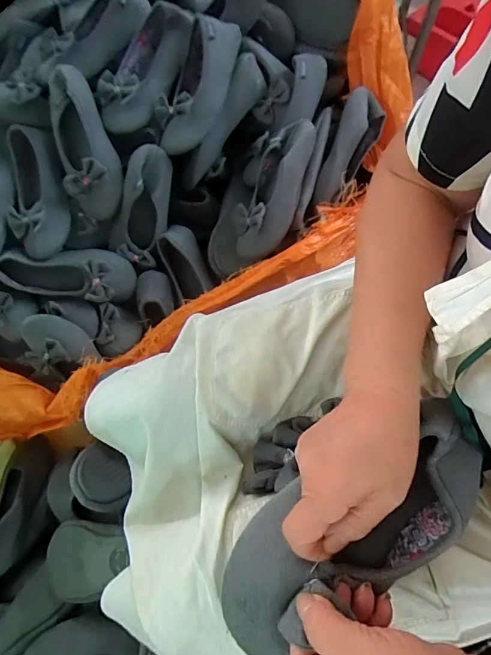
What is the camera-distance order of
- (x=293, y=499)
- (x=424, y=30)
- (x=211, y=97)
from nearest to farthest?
(x=293, y=499)
(x=211, y=97)
(x=424, y=30)

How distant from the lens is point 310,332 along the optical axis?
0.39m

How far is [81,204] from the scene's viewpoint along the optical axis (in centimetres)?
68.7

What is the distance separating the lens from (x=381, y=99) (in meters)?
0.71

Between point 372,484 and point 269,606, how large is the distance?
10.9 cm

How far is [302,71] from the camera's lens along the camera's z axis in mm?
673

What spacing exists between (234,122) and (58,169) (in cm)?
31.8

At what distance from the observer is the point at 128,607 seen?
1.111 feet

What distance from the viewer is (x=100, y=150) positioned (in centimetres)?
67.3

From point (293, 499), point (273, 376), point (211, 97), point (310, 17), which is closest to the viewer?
point (293, 499)

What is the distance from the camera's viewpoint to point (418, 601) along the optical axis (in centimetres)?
30.1

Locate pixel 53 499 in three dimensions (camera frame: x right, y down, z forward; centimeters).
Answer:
(-29.6, 26.5, 60.7)

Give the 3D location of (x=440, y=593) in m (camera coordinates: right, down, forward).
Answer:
(0.150, 0.204, 0.302)

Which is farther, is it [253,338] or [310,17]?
[310,17]

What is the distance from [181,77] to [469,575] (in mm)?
828

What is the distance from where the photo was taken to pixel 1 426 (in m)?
0.66

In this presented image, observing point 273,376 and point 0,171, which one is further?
point 0,171

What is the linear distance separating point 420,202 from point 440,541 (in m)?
0.25

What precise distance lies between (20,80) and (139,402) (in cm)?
66.6

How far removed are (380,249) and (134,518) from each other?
1.148ft

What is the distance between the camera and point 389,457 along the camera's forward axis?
0.838 ft

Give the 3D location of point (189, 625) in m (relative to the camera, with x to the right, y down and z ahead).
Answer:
(-0.042, 0.225, 0.297)

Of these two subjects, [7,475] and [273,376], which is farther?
[7,475]
